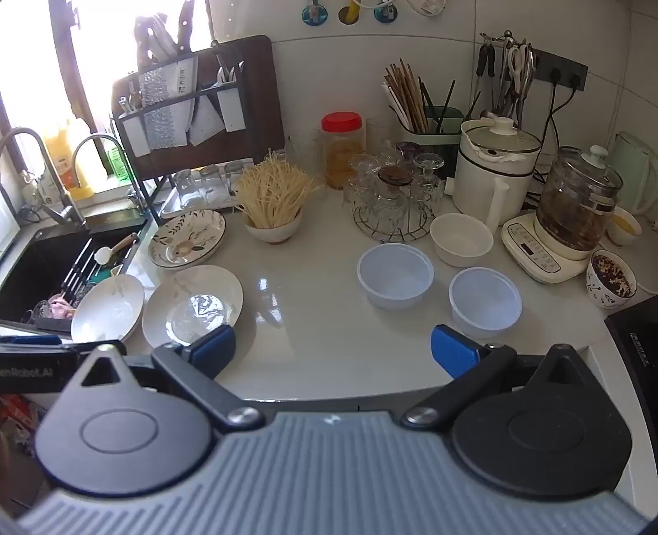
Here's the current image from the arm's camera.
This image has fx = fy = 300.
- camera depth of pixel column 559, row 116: 65.8 cm.
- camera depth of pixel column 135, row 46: 38.3 cm.
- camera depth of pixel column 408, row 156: 55.4 cm.
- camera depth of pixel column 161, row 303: 45.2 cm.
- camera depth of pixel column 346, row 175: 68.8 cm.
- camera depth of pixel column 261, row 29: 52.5 cm.
